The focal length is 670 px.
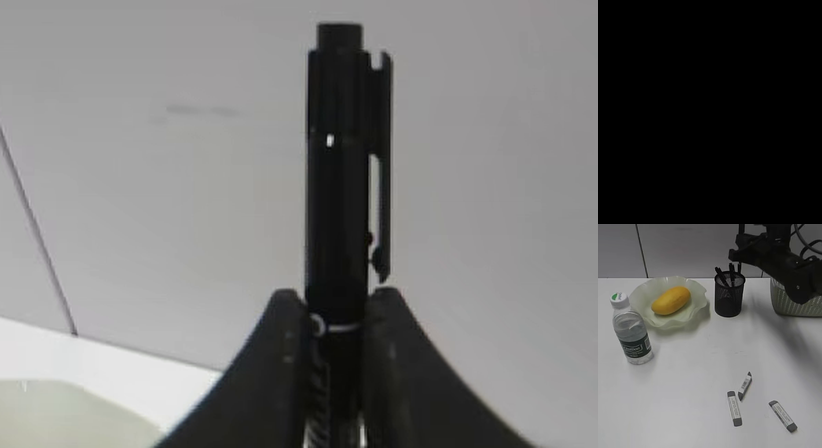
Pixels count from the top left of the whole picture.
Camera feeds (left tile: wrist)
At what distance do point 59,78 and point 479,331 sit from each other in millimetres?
254

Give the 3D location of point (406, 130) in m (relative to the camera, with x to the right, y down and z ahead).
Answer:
(0.048, -0.041, 0.297)

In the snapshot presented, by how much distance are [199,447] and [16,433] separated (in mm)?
318

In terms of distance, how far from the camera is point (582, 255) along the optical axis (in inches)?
11.59

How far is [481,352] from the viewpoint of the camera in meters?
0.35

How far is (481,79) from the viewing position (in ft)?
0.88

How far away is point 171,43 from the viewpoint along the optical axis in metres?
0.32

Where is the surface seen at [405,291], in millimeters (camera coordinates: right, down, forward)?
(55, 35, 348)

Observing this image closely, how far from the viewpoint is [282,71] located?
1.003 ft

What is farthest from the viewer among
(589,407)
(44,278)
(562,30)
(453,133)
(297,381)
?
(44,278)

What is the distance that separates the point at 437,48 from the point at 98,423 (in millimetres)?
251

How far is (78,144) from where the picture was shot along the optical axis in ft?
1.26

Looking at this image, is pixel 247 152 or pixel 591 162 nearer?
pixel 591 162

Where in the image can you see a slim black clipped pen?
[345,164]

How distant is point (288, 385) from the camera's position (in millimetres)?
88

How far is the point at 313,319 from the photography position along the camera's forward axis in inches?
4.46

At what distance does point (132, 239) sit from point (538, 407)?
249mm

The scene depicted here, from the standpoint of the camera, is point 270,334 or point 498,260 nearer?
point 270,334
